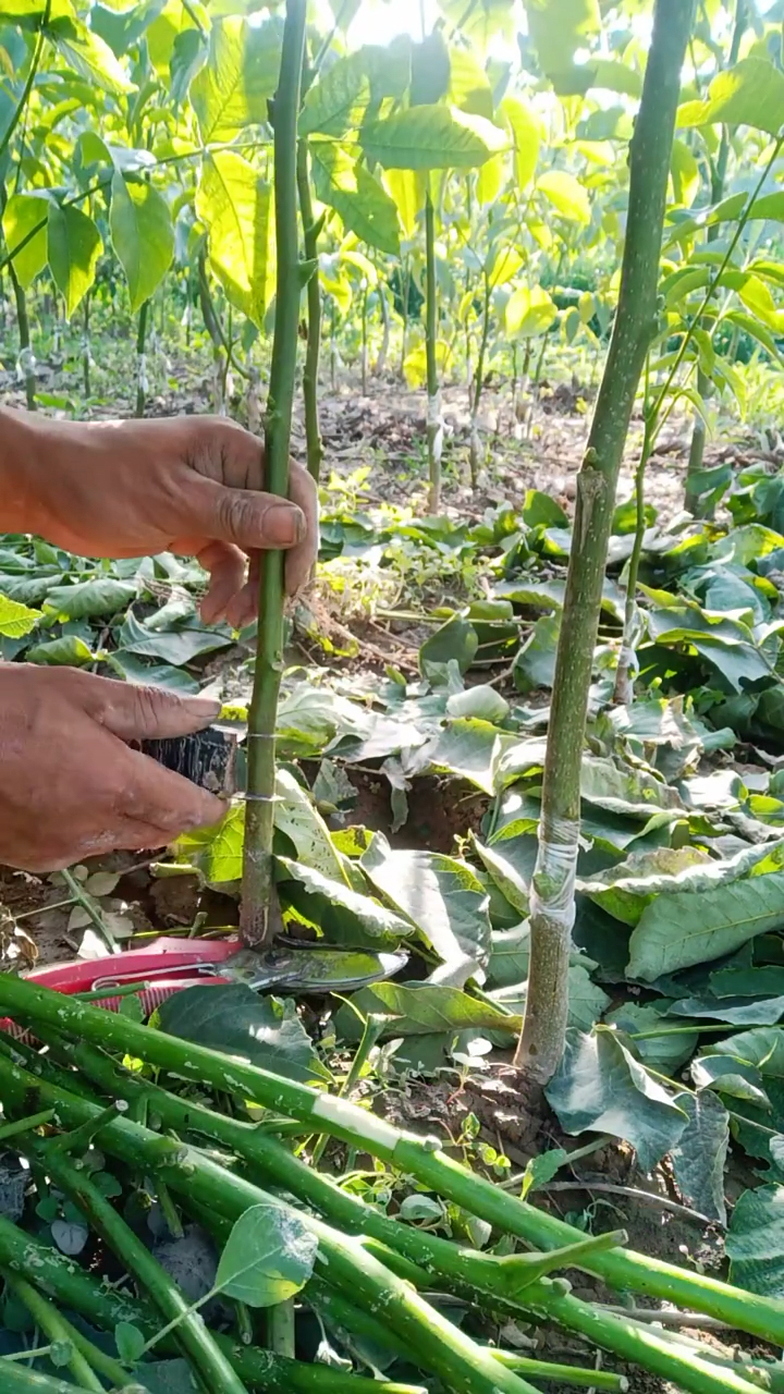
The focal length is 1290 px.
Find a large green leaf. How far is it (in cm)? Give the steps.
Position in the image: (425, 1011)
Edges: (343, 1009), (521, 1016)
Size in the image = sqrt((521 - 343)^2 + (1016 - 1009)^2) = 178 px
True size ≈ 9.5 cm
Distance = focal length * true size / size in the image = 1290 * 9.5 / 178 = 68.8 cm
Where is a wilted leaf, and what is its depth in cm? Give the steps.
Position in the image: (244, 1028)
Edges: (167, 1000), (328, 1071)
Size in the image = sqrt((328 - 167)^2 + (1071 - 1000)^2) = 176 px
True size ≈ 9.0 cm
Distance = focal length * true size / size in the image = 1290 * 9.0 / 176 = 66.0 cm
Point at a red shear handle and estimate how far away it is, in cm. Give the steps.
Position in the image: (134, 964)
Edges: (31, 980), (237, 946)
Size in the image = sqrt((237 - 31)^2 + (980 - 946)^2) = 209 px
True size ≈ 11.6 cm
Distance = focal length * true size / size in the image = 1290 * 11.6 / 209 = 71.6 cm
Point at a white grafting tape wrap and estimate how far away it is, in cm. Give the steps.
Position in the image: (556, 872)
Edges: (551, 919), (562, 819)
Size in the image = sqrt((562 - 551)^2 + (919 - 819)^2) = 101 px
True size ≈ 4.9 cm
Distance = focal length * true size / size in the image = 1290 * 4.9 / 101 = 62.6 cm
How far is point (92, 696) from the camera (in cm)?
66.1
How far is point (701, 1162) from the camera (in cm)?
62.7
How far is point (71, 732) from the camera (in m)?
0.64
